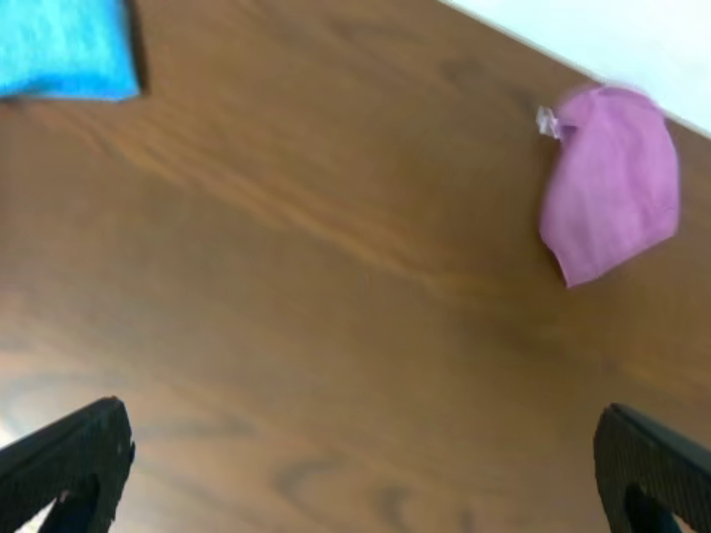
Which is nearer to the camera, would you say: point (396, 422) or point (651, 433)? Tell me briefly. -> It looks like point (651, 433) is nearer.
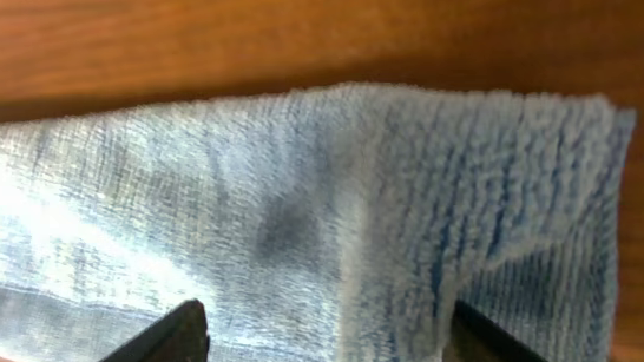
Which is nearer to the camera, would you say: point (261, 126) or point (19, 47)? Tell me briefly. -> It looks like point (261, 126) is nearer.
